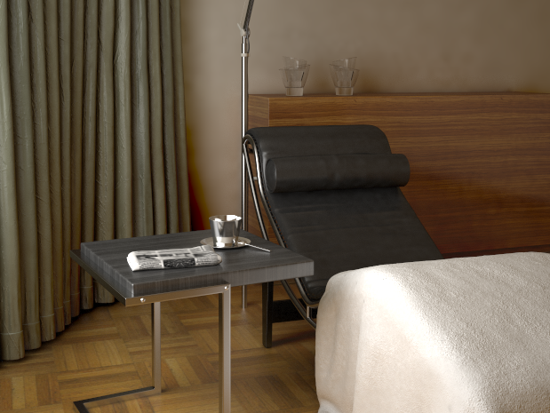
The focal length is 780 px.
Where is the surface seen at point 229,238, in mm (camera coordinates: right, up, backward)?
(-132, -92, -2305)

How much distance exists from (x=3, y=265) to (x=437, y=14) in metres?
2.75

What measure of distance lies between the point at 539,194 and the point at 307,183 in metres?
1.83

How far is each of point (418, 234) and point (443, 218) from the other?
3.79 ft

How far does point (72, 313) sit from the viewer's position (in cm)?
325

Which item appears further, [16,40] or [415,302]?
[16,40]

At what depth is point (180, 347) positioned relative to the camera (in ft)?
9.77

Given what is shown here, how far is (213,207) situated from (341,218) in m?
1.28

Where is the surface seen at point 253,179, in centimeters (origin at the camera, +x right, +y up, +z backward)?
(-9, 11, -314)

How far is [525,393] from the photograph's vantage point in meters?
1.74

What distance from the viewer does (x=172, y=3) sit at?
359cm

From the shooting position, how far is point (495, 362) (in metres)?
1.79

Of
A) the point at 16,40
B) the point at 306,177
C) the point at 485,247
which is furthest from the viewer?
the point at 485,247

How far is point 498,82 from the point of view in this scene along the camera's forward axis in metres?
4.52

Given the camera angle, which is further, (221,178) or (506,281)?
(221,178)

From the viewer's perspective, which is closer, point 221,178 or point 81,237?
point 81,237

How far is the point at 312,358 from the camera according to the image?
2.88 meters

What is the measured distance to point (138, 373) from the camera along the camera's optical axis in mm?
2735

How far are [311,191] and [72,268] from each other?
3.39 feet

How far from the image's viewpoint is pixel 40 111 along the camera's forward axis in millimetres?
2838

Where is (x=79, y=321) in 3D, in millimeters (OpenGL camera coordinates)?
(-799, -469, -3258)

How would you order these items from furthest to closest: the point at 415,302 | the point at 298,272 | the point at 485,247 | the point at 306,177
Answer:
the point at 485,247 > the point at 306,177 > the point at 298,272 > the point at 415,302

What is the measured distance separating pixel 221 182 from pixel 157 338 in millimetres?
1630
